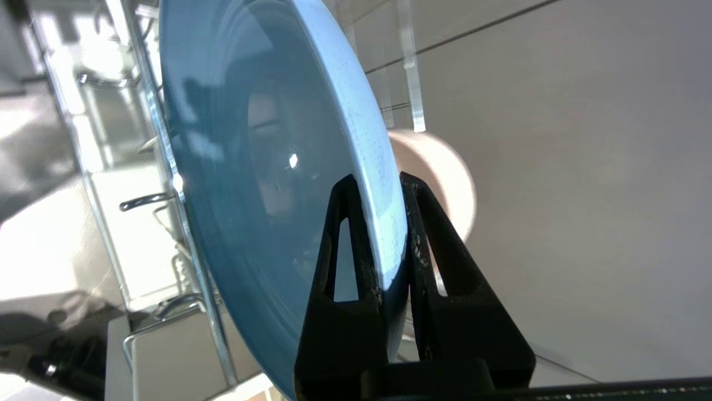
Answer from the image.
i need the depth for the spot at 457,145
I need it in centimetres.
It's roughly 34.9 cm from the lens.
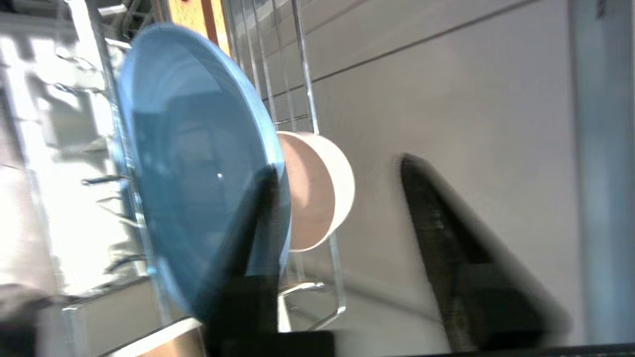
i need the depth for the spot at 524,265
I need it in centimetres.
It's roughly 29.5 cm from the lens.
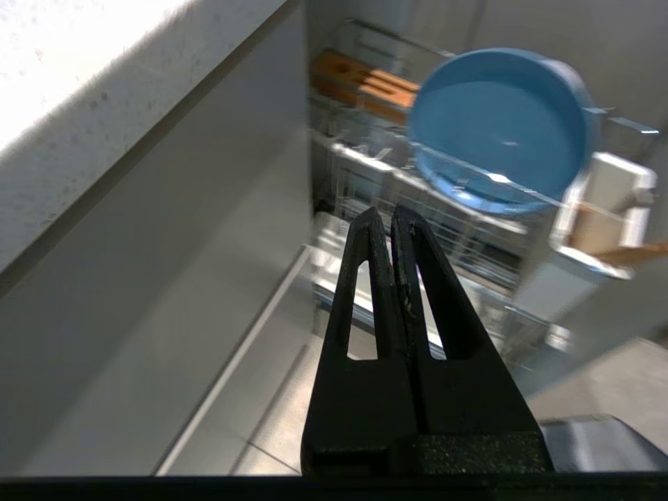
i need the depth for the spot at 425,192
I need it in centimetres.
It's roughly 58.4 cm from the lens.
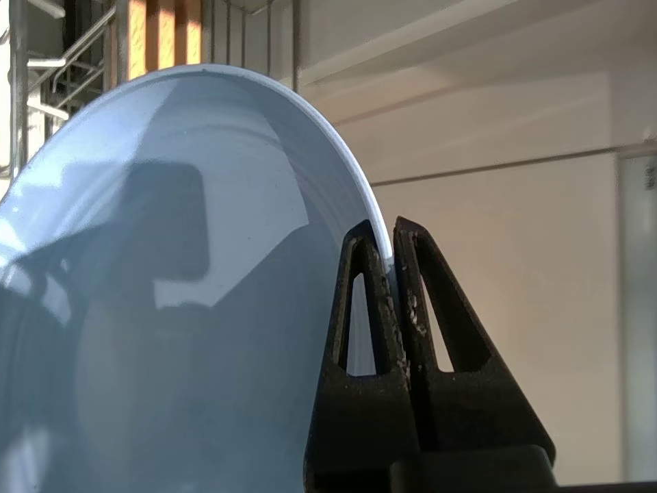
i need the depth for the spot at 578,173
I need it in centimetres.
It's roughly 29.8 cm from the lens.
